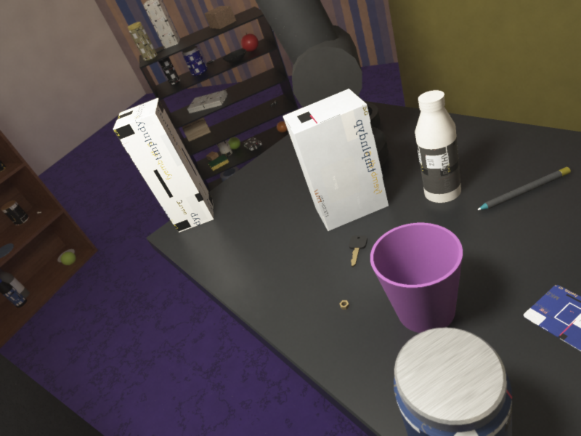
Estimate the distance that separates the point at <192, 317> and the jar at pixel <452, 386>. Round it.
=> 152 centimetres
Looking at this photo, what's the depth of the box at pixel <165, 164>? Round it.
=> 66 centimetres
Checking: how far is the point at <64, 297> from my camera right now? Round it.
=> 209 centimetres
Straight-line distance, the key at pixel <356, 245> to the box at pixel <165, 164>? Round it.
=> 32 centimetres
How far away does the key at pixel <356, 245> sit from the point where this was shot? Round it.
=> 57 centimetres
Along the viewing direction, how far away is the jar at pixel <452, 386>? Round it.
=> 30 centimetres
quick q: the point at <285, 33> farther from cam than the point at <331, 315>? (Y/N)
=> Y
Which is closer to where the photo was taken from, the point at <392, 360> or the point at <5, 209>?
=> The point at <392, 360>
